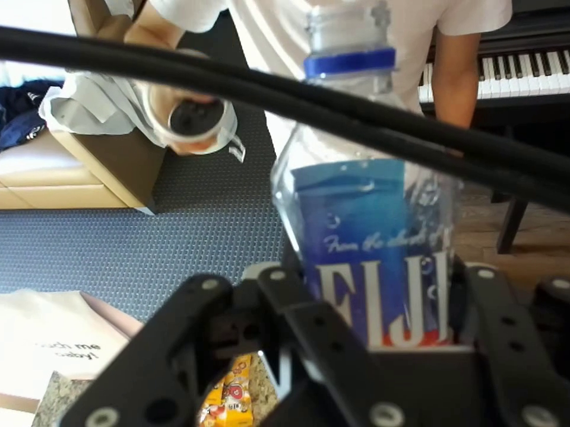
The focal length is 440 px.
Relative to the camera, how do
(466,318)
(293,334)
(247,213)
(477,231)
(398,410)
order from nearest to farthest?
(398,410), (293,334), (466,318), (477,231), (247,213)

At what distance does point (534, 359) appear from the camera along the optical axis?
0.085 metres

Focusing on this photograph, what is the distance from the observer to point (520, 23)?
4.123 feet

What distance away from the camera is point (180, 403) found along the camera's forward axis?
0.272ft

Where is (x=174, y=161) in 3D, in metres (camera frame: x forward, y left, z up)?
(2.377, 0.606, 0.285)

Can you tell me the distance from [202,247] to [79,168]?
25.26 inches

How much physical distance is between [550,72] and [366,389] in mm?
1413

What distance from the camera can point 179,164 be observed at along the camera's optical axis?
2.356 m

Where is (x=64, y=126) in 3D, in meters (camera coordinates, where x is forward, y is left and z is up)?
(1.679, 0.853, 0.337)

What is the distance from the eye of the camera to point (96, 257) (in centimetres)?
214.2

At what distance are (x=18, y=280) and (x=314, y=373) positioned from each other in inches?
99.81

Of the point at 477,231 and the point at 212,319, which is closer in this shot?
the point at 212,319

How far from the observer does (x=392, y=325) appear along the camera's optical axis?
5.19 inches

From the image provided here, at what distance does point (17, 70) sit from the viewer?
200.5cm

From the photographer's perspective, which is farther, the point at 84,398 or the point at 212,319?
the point at 212,319

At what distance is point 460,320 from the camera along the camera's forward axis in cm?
13.5

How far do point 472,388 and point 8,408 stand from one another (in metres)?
1.103
